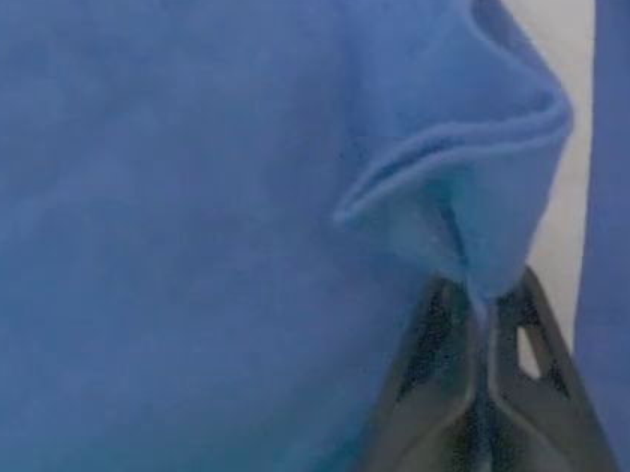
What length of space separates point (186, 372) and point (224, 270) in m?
0.014

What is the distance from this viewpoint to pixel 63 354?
10.3 centimetres

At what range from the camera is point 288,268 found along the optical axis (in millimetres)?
109

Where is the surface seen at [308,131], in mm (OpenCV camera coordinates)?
(-1, -16, 112)

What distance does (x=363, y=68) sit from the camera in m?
0.114

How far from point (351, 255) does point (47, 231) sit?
0.039 metres

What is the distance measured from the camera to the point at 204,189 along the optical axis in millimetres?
109

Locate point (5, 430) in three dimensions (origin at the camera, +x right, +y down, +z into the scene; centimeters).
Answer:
(-3.6, 2.3, 10.1)

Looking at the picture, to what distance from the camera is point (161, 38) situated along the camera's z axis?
113 millimetres

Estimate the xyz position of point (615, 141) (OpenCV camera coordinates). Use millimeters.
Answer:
(52, -16, 122)

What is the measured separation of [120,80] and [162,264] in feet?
0.088

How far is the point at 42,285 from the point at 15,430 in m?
0.018

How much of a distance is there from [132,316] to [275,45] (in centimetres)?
4.3

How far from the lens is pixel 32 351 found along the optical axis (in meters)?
0.103

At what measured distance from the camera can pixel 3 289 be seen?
104mm

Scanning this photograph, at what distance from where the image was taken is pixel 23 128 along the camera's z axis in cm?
10.8

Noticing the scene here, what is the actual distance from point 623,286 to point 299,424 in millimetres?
56

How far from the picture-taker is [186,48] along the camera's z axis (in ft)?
0.370
